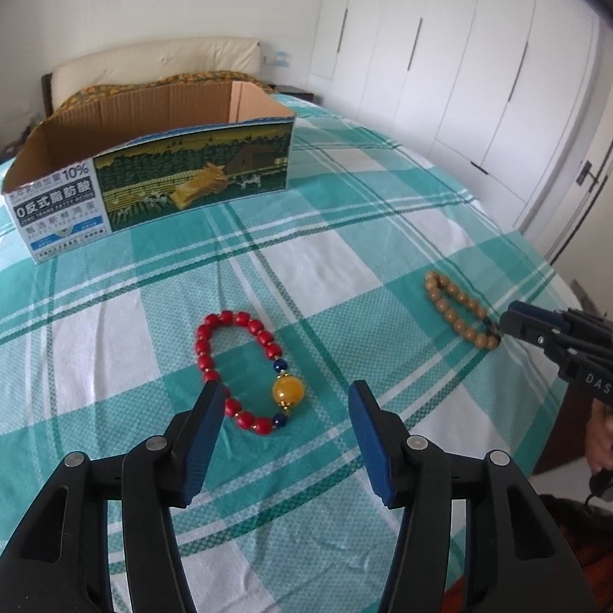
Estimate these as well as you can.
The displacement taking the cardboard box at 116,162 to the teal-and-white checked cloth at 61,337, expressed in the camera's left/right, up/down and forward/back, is 1.0 in left, 5.4 in down and 0.8 in back.
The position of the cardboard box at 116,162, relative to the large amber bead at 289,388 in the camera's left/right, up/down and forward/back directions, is 5.3 in left, 6.3 in up and 1.1 in forward.
